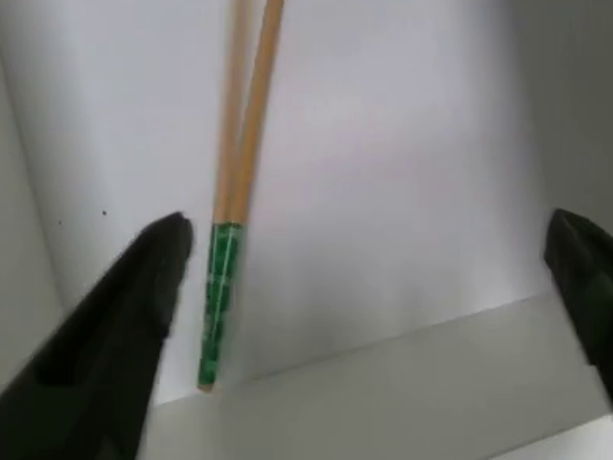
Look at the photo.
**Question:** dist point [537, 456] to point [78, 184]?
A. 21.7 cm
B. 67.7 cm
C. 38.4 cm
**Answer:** A. 21.7 cm

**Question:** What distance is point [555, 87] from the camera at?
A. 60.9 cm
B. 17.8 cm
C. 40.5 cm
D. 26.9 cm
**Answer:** D. 26.9 cm

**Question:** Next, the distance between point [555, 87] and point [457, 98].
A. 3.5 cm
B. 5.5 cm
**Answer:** B. 5.5 cm

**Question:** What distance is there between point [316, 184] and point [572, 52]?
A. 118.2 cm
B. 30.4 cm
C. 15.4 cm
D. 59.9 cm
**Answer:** C. 15.4 cm

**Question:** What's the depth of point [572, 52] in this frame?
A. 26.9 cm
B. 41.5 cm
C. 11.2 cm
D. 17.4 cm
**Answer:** A. 26.9 cm

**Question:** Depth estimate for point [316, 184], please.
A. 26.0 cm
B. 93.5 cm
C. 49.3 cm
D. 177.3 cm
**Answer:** A. 26.0 cm

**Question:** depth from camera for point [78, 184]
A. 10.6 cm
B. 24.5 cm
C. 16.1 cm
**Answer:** B. 24.5 cm

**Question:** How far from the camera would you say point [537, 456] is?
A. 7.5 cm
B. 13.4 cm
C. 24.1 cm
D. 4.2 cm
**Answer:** B. 13.4 cm

